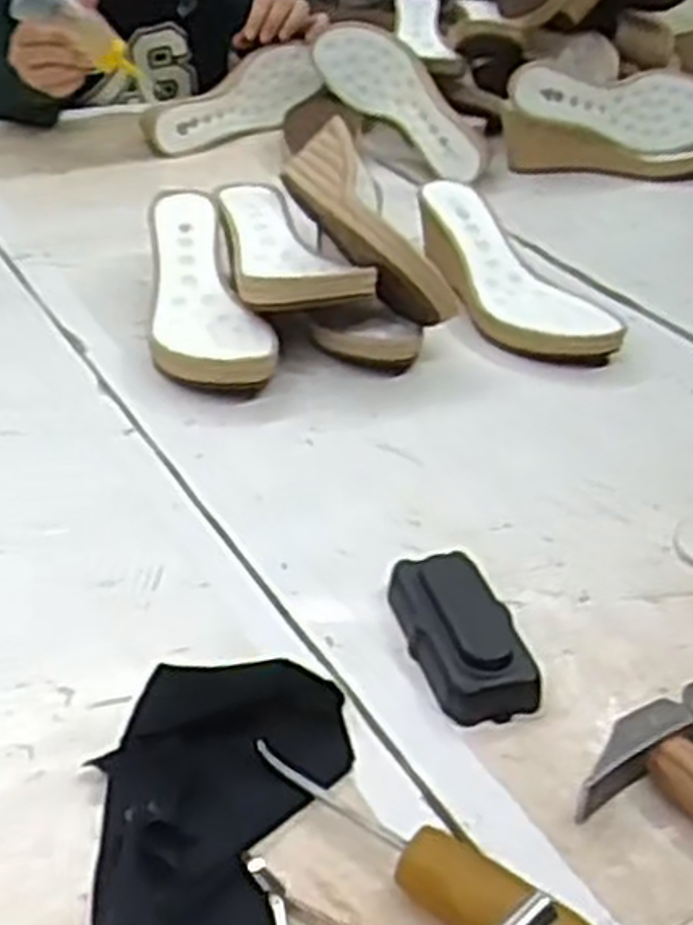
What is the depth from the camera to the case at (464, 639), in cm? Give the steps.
Edge pixels: (419, 558), (506, 722)
True span across the view ≈ 9.4 cm
Span in pixels = sqrt((506 - 419)^2 + (722 - 558)^2) = 186 px
Focal length ≈ 1140 px
Depth = focal length * true span / span in pixels = 1140 * 9.4 / 186 = 57.6 cm
